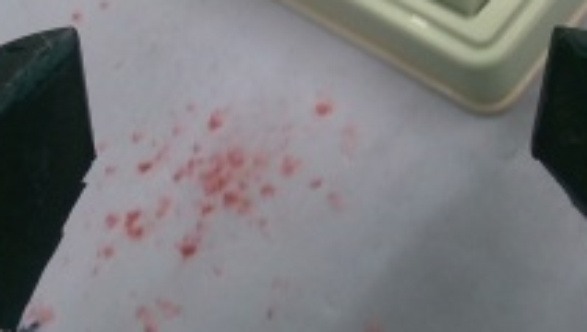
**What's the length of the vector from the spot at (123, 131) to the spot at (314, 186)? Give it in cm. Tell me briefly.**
Just about 6.6 cm.

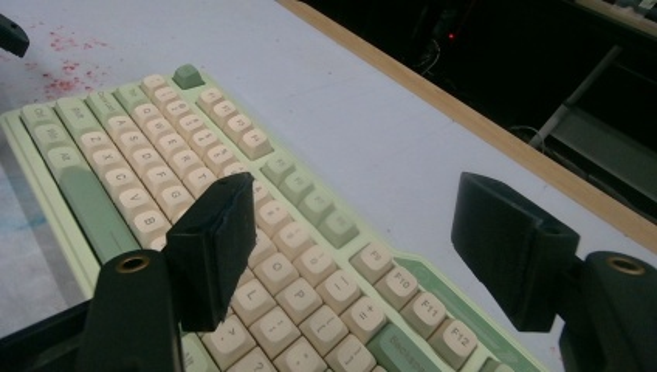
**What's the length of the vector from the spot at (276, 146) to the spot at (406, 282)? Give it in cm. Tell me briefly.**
Just about 12.7 cm.

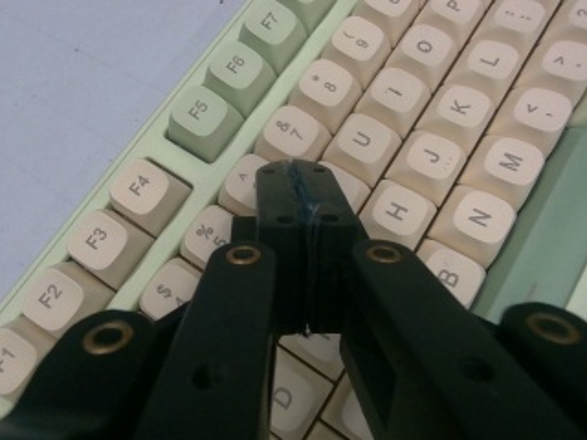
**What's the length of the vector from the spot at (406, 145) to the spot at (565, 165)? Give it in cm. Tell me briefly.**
Just about 4.2 cm.

